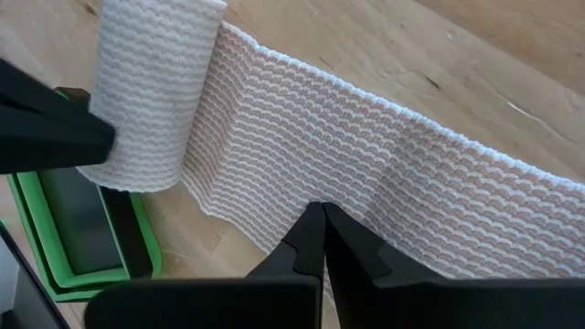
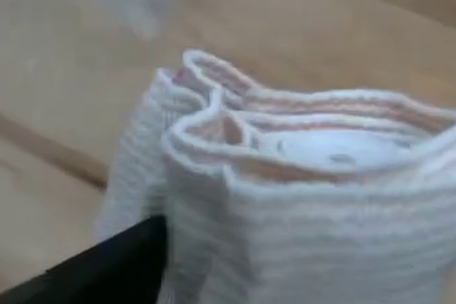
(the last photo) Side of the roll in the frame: right.
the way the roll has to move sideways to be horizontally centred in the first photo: right.
